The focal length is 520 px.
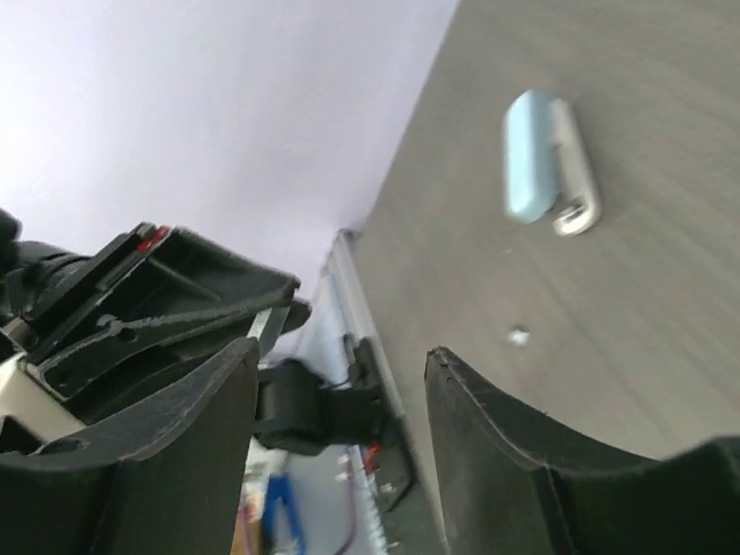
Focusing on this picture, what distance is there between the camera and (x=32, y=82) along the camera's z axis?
572 millimetres

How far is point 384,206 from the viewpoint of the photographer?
0.657 m

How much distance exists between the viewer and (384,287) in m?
0.626

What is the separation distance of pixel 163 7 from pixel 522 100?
1.343 ft

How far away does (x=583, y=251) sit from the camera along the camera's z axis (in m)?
0.353

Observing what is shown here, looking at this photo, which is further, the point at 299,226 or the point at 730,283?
the point at 299,226

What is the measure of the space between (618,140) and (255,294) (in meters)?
0.251

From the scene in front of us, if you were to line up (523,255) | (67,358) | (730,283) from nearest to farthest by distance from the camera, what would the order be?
(67,358) → (730,283) → (523,255)

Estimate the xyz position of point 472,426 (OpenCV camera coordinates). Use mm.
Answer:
(18, 27, 93)

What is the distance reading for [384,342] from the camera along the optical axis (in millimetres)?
606

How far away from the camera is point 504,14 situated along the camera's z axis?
47.5 cm

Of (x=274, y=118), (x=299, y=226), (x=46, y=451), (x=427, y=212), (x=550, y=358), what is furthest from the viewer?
(x=299, y=226)

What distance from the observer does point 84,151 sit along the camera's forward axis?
25.07 inches

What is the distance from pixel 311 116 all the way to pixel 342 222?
0.176m

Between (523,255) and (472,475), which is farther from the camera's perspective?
(523,255)

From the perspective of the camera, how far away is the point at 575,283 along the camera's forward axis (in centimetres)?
35.5

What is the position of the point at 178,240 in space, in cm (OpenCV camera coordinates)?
(-10.1, -1.9, 27.2)

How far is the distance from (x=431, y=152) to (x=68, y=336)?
421 mm

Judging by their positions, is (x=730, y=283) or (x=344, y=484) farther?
(x=344, y=484)

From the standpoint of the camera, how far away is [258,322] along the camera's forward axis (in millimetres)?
249

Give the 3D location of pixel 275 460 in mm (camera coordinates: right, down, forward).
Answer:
(-159, 307, 863)

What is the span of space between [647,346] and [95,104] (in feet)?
2.027

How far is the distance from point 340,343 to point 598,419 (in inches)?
17.50
